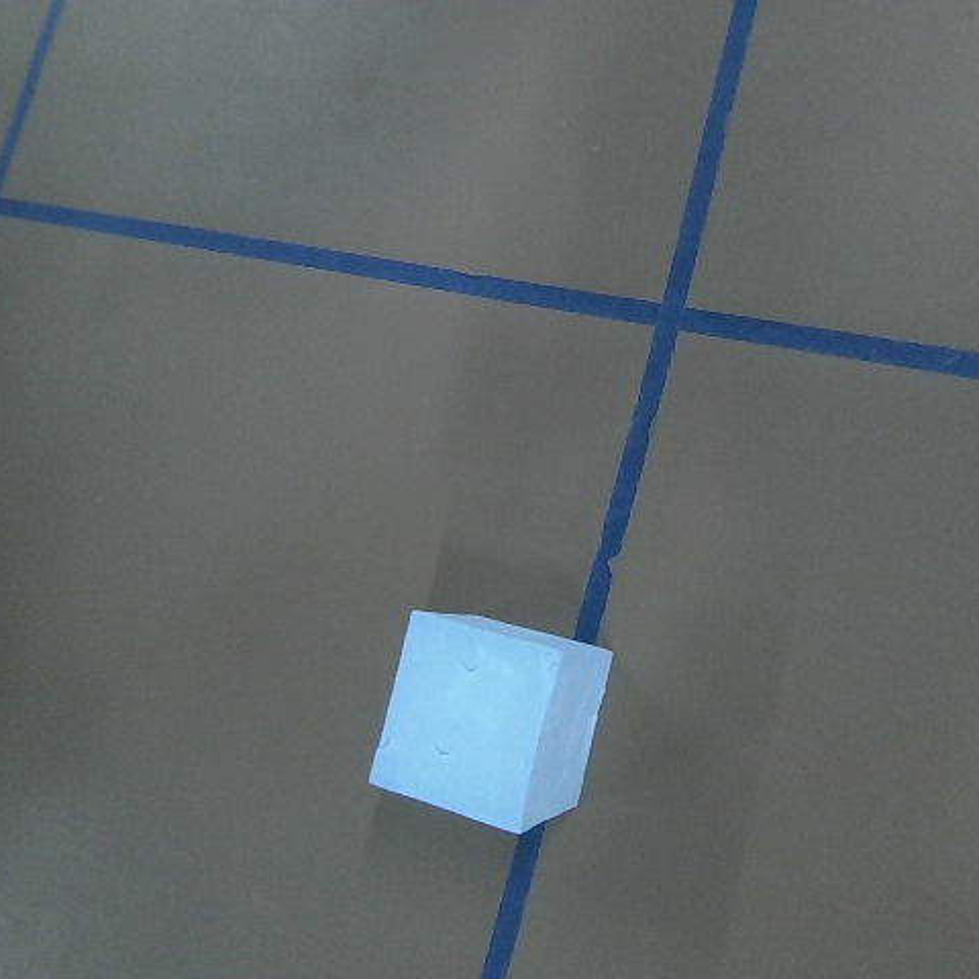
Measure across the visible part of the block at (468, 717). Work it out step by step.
Physical size ≈ 7.8 cm
Endpoints: (391, 698), (589, 747)
Size in the image = √((589 − 391)² + (747 − 698)²) = 204 px
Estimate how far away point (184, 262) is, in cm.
46.9
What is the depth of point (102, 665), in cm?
44.7
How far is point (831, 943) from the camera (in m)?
0.33
